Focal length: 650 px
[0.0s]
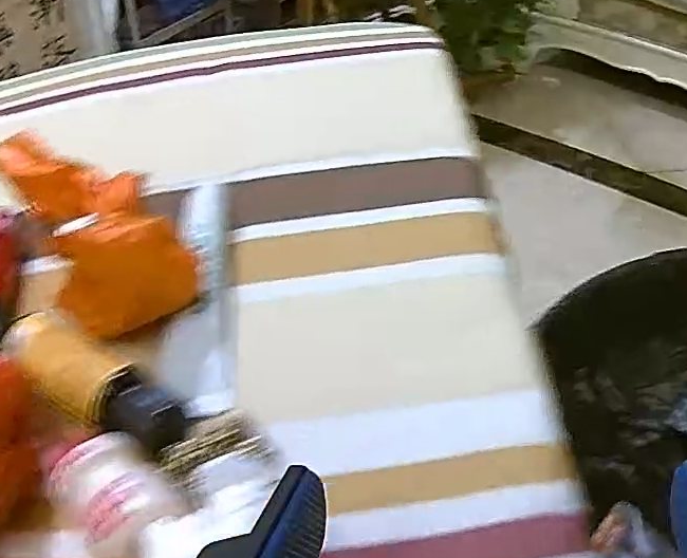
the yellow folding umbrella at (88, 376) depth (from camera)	172 millimetres
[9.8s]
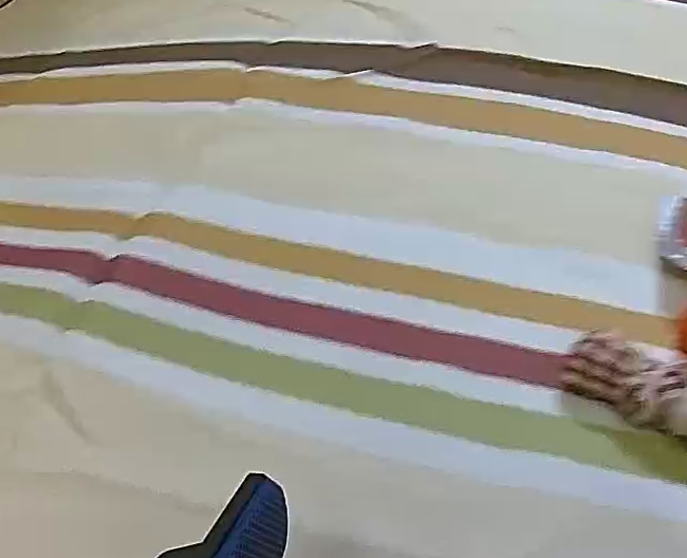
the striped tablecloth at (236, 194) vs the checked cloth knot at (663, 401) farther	The striped tablecloth
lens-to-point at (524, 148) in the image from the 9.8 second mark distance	228 millimetres
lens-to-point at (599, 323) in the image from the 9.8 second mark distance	168 millimetres
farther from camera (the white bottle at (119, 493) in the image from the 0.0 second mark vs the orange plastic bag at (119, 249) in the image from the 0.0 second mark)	The orange plastic bag
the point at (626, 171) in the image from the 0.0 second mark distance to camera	1284 millimetres
